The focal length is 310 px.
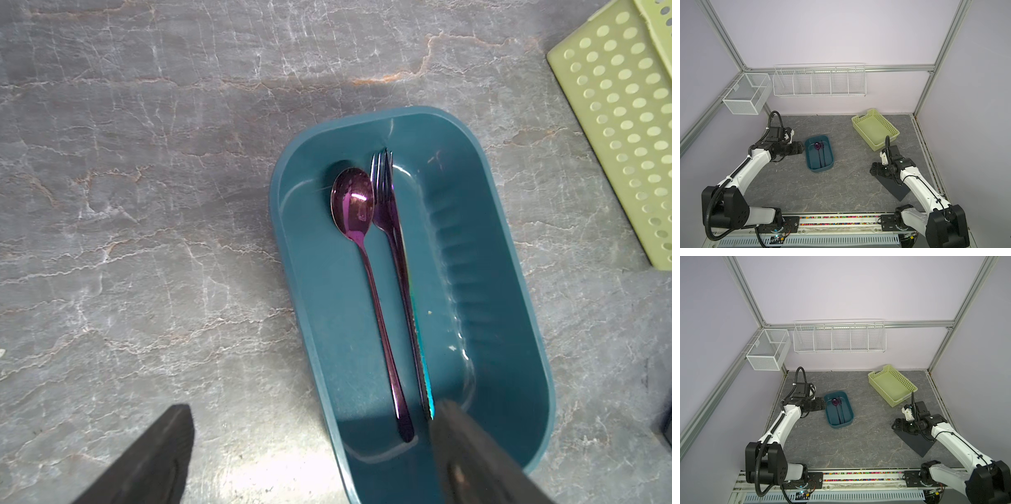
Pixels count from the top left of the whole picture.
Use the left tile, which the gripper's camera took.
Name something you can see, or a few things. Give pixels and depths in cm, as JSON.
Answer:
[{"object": "knife", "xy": [420, 348], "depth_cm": 25.9}, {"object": "spoon", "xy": [354, 205], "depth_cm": 24.3}, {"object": "fork", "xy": [383, 191], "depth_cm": 26.1}]

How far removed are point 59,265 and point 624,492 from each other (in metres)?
0.543

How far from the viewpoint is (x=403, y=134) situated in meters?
0.243

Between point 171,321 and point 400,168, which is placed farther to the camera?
point 400,168

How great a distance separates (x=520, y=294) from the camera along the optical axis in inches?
9.43

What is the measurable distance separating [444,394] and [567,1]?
17.90 inches

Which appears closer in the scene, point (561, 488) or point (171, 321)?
point (171, 321)

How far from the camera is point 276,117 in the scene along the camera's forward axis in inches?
9.88

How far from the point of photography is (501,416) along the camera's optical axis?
26.0 cm

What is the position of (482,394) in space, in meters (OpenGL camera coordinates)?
(0.122, -0.113, -0.277)

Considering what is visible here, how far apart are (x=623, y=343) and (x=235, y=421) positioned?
0.411 m

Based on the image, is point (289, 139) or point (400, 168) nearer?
point (289, 139)

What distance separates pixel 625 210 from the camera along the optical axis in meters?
0.386

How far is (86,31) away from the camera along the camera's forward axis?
0.205m

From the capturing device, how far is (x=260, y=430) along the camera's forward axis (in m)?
0.224

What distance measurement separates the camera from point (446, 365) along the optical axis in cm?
28.0

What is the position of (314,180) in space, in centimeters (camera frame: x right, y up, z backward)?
(-1.9, 5.5, -25.1)

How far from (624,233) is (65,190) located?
54.8 cm
